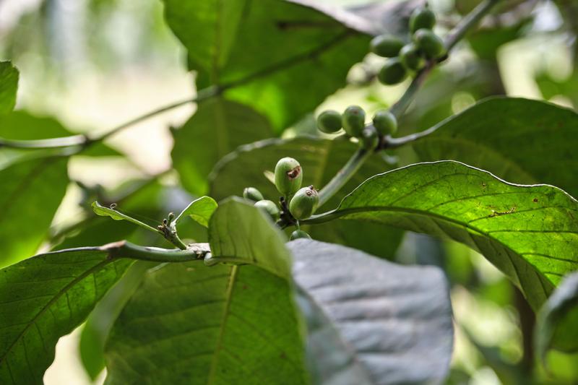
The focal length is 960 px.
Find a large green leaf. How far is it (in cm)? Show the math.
Position in the image: (214, 313)
Opposite edges: (108, 382), (288, 264)
Size in pixels = √((288 − 108)² + (382 − 264)²) = 215 px
Real size ≈ 8.3 cm
Distance from the camera = focal length × real size / size in pixels = 960 × 8.3 / 215 = 37.1 cm
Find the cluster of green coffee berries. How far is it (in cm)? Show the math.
Position in the image: (288, 193)
Opposite edges: (275, 165), (308, 238)
Size in pixels = √((308 − 275)² + (238 − 165)²) = 80 px
Real size ≈ 3.0 cm
Distance from the camera = focal length × real size / size in pixels = 960 × 3.0 / 80 = 36.0 cm
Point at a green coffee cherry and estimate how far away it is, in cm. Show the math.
Position in the image: (288, 175)
Opposite edges: (287, 195), (288, 157)
Size in pixels = √((288 − 287)² + (195 − 157)²) = 38 px
Real size ≈ 1.4 cm
Distance from the camera = focal length × real size / size in pixels = 960 × 1.4 / 38 = 35.4 cm
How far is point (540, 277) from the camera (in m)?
0.35
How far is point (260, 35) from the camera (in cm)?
54.2
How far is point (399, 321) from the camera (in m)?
0.28
